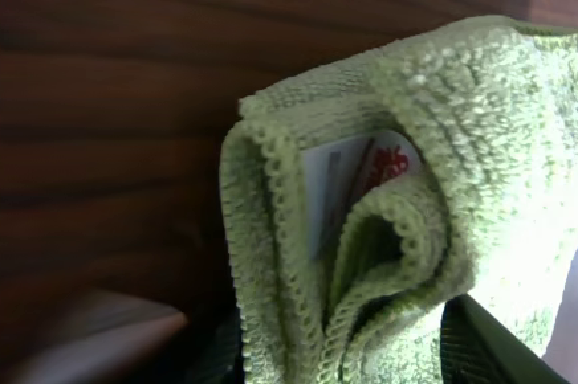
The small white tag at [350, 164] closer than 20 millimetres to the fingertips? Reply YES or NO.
NO
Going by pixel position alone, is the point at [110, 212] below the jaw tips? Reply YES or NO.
NO
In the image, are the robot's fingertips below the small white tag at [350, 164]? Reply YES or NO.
YES
